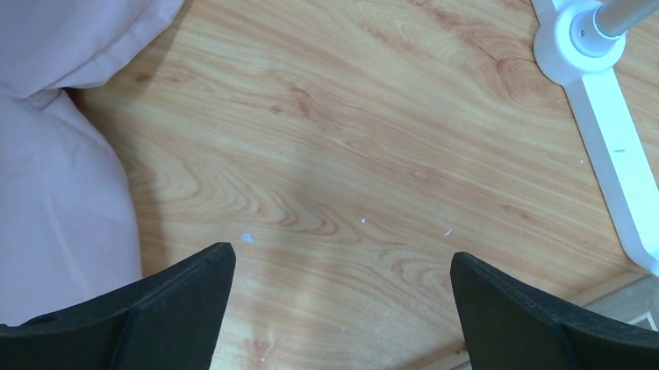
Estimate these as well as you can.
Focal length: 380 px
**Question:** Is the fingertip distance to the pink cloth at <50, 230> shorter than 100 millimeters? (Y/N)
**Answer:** N

